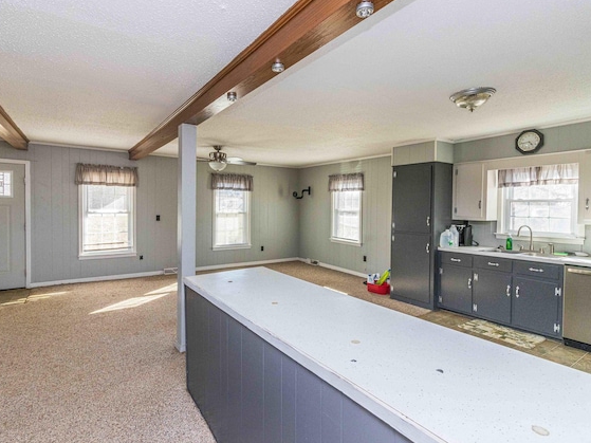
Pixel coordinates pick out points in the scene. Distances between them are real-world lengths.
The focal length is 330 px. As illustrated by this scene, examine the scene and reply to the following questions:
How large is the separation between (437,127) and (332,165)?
3374 mm

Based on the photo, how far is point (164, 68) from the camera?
2.26 meters

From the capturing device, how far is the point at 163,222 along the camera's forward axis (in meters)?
6.36

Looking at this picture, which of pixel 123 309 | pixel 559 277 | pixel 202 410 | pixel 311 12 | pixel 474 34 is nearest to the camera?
pixel 311 12

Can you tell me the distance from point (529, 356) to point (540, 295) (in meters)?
3.03

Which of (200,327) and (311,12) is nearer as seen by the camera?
(311,12)

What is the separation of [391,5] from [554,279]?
3.36 metres

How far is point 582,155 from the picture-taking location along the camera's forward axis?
3.58 m

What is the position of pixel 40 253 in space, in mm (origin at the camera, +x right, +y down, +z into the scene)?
(-4131, 512, 5281)

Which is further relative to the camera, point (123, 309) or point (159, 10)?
point (123, 309)

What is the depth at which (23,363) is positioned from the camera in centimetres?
286

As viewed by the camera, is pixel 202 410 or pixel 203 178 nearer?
pixel 202 410

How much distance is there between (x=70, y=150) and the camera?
544 centimetres

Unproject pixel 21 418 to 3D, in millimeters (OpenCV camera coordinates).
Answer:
(-1813, 1300, 2157)

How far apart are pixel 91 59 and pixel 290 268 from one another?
5.65 meters

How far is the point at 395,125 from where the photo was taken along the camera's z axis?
3.80 metres

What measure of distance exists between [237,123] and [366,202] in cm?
336

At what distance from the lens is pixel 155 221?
6.28 metres

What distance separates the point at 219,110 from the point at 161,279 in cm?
411

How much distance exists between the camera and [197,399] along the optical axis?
233 cm

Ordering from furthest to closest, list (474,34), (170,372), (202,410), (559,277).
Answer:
(559,277) > (170,372) > (202,410) > (474,34)

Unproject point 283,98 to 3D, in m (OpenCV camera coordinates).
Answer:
(-0.11, -1.10, 2.96)

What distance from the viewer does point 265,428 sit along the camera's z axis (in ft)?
4.74
